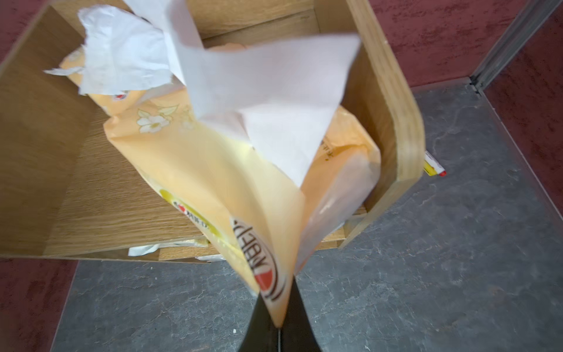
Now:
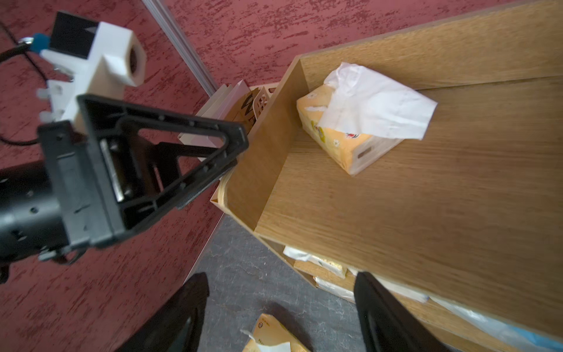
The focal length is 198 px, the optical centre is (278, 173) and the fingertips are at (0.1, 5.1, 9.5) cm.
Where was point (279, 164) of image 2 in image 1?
[67, 156]
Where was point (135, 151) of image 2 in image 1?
out of view
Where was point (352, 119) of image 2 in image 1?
[115, 76]
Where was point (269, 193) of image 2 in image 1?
[62, 198]
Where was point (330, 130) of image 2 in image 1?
[97, 96]
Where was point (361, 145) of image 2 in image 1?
[134, 105]
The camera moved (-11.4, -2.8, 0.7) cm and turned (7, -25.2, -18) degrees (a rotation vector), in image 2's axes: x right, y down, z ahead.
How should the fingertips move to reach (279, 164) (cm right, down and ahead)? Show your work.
Match in image 1: (67, 156)
Lens distortion: small
Without the rotation = (67, 156) rotated by (-7, 25.2, 18) degrees = (207, 146)
Disparity in x = 207 − 279 = -72 px
Pixels from centre = 207 − 278 = -71 px
Depth = (focal length × move right − pixels from centre × move ahead) ÷ disparity = (198 × (-11.4) − (-71) × 0.7) ÷ (-72) = (-2257.2 − (-49.7)) ÷ (-72) = -2207.5 ÷ (-72) = 30.7 cm
Right of the camera = (x − centre x) × depth ÷ focal length = (279 − 278) × 30.7 ÷ 198 = 0.2 cm
Down from the camera = (y − centre y) × depth ÷ focal length = (164 − 173) × 30.7 ÷ 198 = -1.4 cm
Offset = (right, down, depth) − fingertips = (0.2, -1.4, 30.7) − (0.1, 5.1, 9.5) = (0.1, -6.5, 21.2) cm
Between the fingers? no
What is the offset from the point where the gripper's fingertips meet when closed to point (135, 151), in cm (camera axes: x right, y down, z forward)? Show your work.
Match in image 1: out of view, so can't triangulate
Depth by eye ≈ 11.2 cm
Right of the camera = (x − centre x) × depth ÷ focal length = (135 − 278) × 11.2 ÷ 198 = -8.1 cm
Down from the camera = (y − centre y) × depth ÷ focal length = (151 − 173) × 11.2 ÷ 198 = -1.2 cm
Offset = (right, down, depth) − fingertips = (-8.1, -1.2, 11.2) − (0.1, 5.1, 9.5) = (-8.2, -6.3, 1.7) cm
Between the fingers? no
